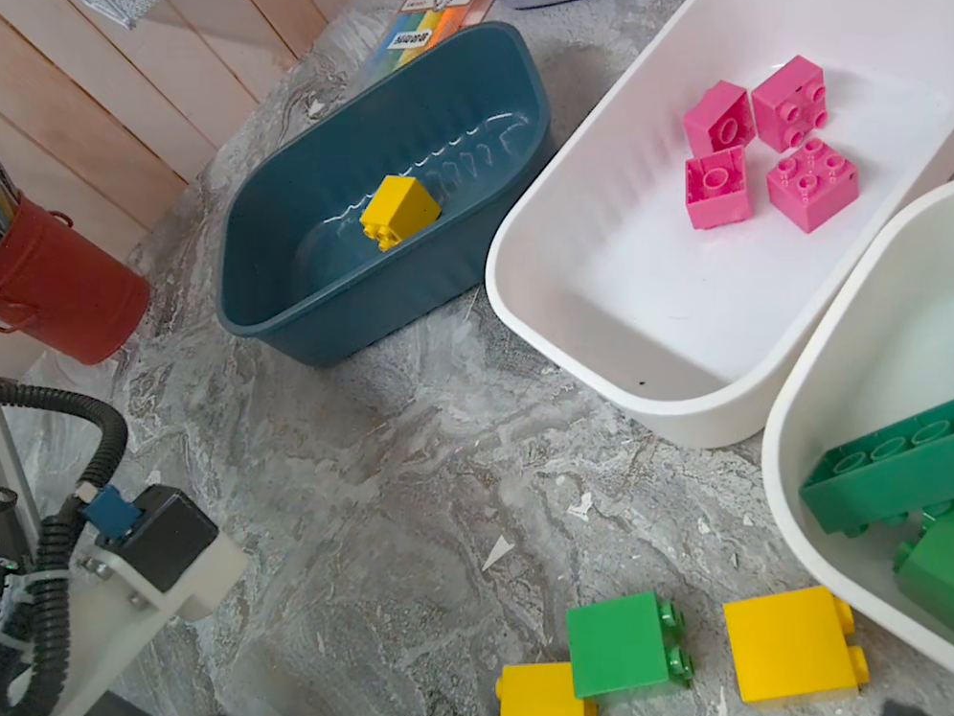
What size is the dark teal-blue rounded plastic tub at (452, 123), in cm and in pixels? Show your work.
Physical span ≈ 25.3 cm
Opposite edges: (218, 311), (548, 109)
Span in the image = √((548 − 218)² + (311 − 109)²) = 387 px
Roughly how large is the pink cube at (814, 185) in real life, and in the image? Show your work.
Physical span ≈ 3.7 cm
Opposite edges: (785, 156), (839, 210)
Span in the image = √((839 − 785)² + (210 − 156)²) = 76 px
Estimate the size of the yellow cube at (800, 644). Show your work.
Physical span ≈ 3.9 cm
Opposite edges: (734, 656), (845, 636)
Span in the image = √((845 − 734)² + (656 − 636)²) = 113 px
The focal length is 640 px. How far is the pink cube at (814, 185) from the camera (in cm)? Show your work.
Depth = focal length × physical span ÷ span in the image = 640 × 3.7 ÷ 76 = 31.2 cm
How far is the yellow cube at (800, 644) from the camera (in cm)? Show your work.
Depth = focal length × physical span ÷ span in the image = 640 × 3.9 ÷ 113 = 22.1 cm
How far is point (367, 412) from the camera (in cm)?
40.8
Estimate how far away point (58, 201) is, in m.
0.661
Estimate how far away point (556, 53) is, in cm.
49.4
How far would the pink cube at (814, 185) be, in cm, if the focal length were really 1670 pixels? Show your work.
Depth = focal length × physical span ÷ span in the image = 1670 × 3.7 ÷ 76 = 81.3 cm
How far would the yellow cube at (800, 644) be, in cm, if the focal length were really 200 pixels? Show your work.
Depth = focal length × physical span ÷ span in the image = 200 × 3.9 ÷ 113 = 6.9 cm
